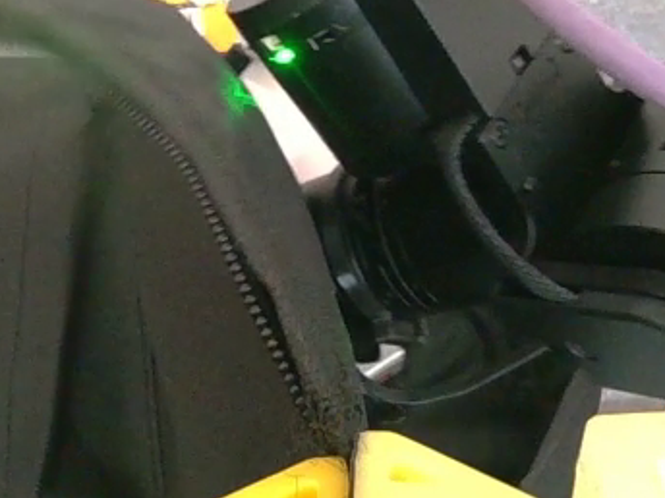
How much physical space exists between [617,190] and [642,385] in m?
0.044

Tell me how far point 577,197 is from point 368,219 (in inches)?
2.08

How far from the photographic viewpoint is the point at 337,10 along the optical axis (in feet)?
0.532

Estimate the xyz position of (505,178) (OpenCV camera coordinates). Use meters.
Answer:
(0.039, -0.016, 0.170)

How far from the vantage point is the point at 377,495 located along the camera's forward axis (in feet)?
0.257

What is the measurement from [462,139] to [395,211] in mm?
33

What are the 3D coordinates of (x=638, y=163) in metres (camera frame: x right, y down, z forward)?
(0.067, -0.019, 0.164)

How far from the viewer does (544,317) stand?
17.4cm

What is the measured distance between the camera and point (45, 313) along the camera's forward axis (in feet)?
1.050

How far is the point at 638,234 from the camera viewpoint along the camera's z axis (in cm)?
15.2

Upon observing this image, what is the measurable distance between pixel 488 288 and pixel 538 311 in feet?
0.047

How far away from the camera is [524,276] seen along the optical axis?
0.555 feet

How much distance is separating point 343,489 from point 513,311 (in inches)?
4.43

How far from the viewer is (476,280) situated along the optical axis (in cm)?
18.6

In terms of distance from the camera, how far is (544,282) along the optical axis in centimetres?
16.8

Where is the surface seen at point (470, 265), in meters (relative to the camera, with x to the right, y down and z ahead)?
(0.034, 0.004, 0.185)

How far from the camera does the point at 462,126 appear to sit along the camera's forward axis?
0.168m

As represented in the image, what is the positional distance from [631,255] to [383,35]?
0.070m
